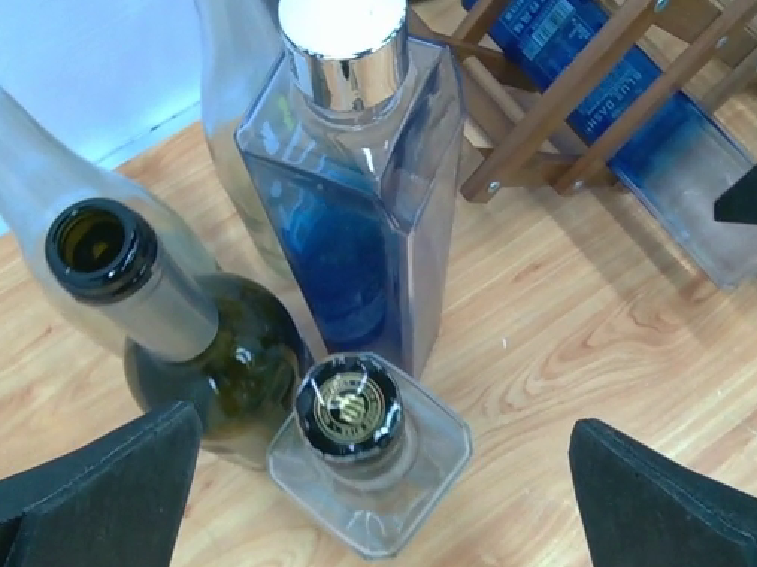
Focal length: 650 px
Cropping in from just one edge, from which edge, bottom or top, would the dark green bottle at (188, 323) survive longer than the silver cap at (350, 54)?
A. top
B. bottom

A. top

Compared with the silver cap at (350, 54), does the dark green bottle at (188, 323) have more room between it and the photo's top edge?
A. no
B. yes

B. yes

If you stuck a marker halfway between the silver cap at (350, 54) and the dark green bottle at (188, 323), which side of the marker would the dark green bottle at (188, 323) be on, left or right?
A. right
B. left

B. left

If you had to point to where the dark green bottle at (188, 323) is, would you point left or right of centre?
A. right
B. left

B. left

